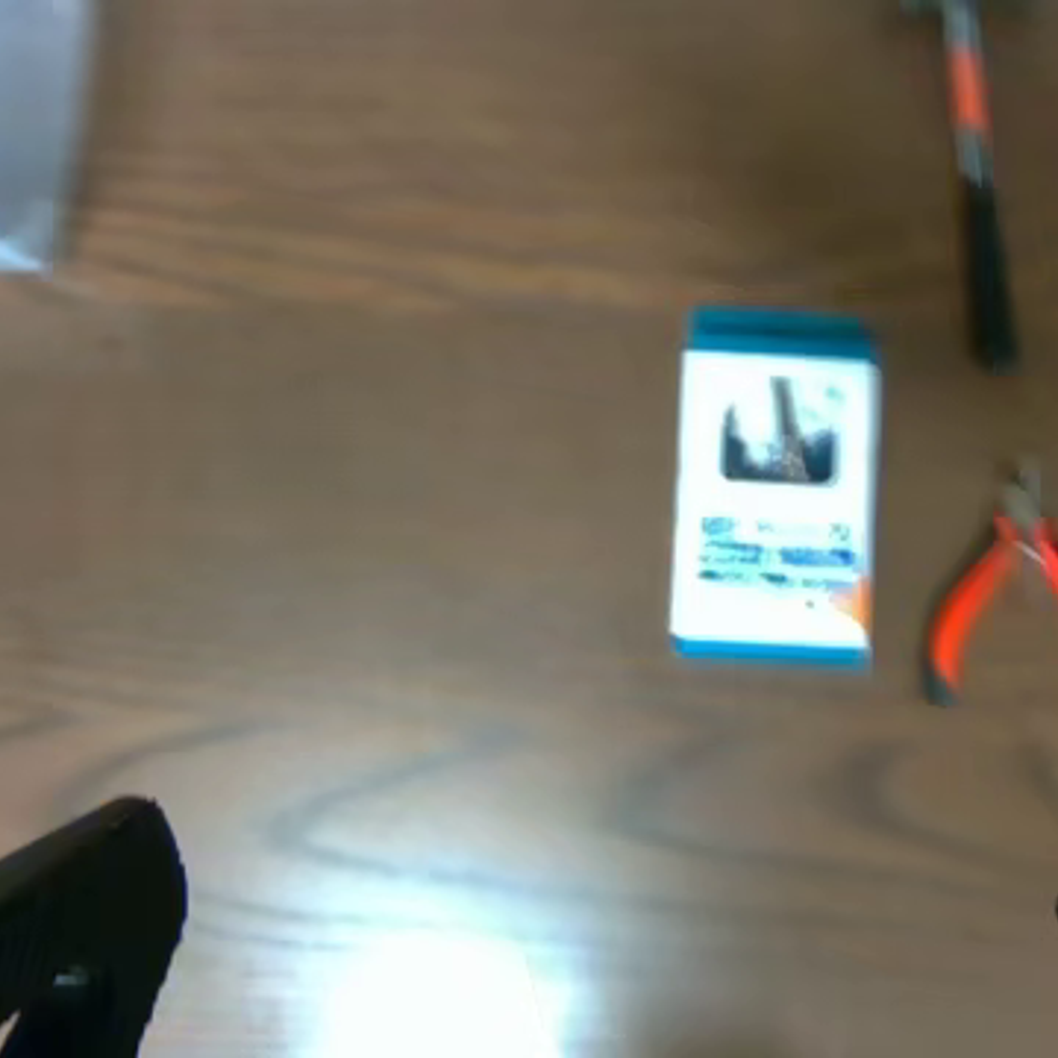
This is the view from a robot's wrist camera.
Question: Which side of the image would the blue-and-white screwdriver box at x=777, y=451 move toward on its way to the red-and-black cutting pliers at x=1024, y=533, the left or the right?
Answer: right

Question: Would the blue-and-white screwdriver box at x=777, y=451 turn out too wide for fingers spreading to 4 centimeters? Return a boolean.
Answer: true

